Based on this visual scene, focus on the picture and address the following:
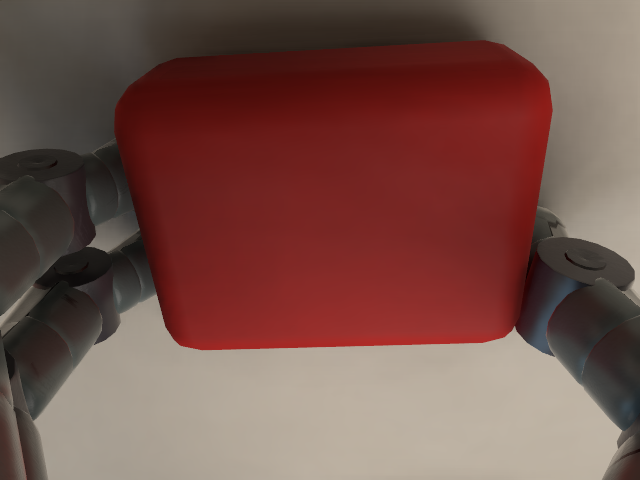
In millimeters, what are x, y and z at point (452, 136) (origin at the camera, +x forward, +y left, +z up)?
(88, -22, 17)

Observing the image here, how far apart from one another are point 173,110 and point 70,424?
139mm

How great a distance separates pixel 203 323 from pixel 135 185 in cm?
3.2

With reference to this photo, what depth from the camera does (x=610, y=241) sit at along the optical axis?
0.454 feet

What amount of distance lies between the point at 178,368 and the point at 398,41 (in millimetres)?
115

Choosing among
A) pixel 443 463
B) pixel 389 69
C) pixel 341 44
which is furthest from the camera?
pixel 443 463

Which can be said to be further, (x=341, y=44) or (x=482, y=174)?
(x=341, y=44)

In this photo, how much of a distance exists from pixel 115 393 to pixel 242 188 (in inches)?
4.38

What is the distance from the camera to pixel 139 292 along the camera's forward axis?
11.9cm

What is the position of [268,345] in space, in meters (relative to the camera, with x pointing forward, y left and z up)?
(0.113, 0.011, -0.023)

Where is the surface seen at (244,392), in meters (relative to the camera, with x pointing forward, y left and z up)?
(0.170, 0.024, -0.049)

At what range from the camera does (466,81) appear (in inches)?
3.39

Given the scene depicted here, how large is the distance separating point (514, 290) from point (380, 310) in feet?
0.087

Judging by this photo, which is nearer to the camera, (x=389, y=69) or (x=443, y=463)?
(x=389, y=69)

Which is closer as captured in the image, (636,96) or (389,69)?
(389,69)

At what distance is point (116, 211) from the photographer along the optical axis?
0.111 meters

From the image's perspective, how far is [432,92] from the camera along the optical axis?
0.282 ft

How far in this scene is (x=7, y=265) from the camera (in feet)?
0.262

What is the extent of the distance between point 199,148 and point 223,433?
12.3 cm

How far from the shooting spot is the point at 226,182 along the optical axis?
0.093 m

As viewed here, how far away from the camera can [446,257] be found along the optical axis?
0.100m

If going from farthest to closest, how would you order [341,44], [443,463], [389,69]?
[443,463]
[341,44]
[389,69]

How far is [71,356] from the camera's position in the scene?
0.324ft
